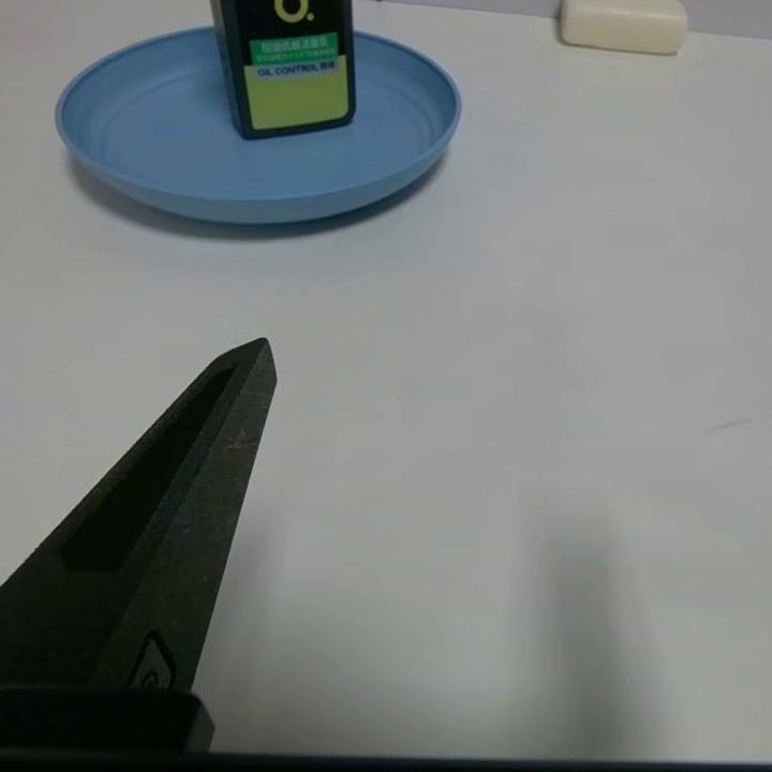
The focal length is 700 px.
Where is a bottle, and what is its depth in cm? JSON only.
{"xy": [282, 35], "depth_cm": 33.6}
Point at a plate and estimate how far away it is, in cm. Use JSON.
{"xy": [144, 119], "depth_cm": 37.6}
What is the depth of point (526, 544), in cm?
22.0
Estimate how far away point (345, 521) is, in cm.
22.1
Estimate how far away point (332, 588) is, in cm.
20.5
